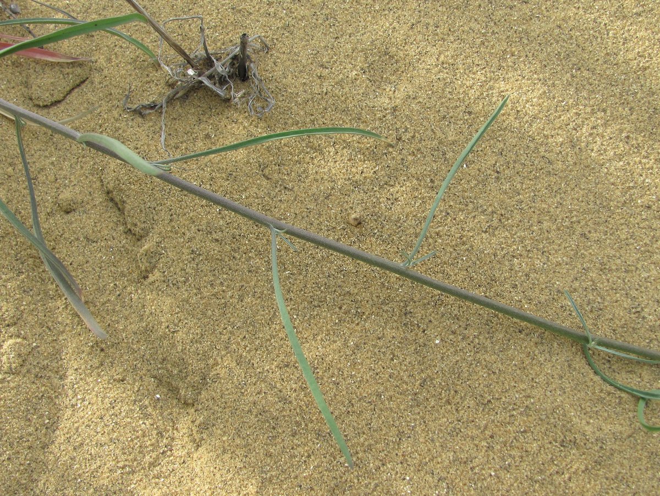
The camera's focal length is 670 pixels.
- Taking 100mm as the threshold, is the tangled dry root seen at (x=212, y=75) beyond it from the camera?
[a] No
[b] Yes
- [b]
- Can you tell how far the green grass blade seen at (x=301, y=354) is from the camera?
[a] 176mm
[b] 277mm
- [a]
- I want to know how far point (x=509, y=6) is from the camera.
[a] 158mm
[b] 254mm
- [b]
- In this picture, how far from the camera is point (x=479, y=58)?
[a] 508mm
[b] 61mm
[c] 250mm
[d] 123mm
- [c]
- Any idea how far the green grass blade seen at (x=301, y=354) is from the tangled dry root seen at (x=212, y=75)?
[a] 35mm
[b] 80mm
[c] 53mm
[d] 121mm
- [d]
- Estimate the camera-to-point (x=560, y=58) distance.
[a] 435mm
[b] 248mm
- [b]
